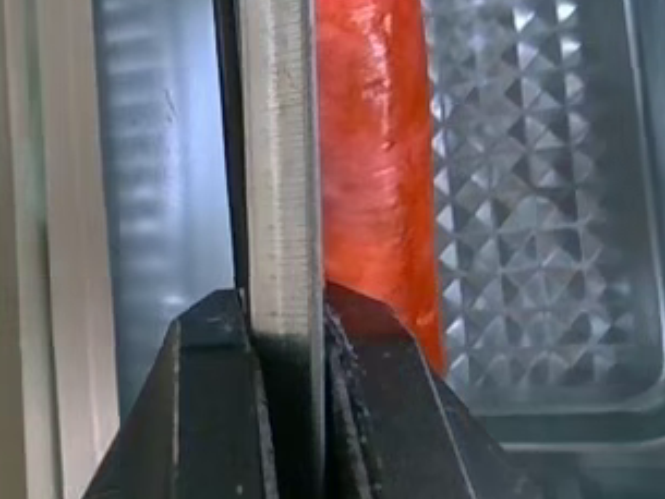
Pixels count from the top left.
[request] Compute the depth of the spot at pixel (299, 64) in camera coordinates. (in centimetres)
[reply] 7.6 cm.
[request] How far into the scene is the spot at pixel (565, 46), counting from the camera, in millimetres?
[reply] 334 mm.
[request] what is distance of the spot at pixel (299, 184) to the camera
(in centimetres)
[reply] 7.5 cm.
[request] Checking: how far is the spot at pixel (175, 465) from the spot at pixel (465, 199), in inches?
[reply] 11.0 in.
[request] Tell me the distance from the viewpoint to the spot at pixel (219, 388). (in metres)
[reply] 0.069 m.
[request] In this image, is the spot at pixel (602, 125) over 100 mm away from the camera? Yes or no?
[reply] Yes.
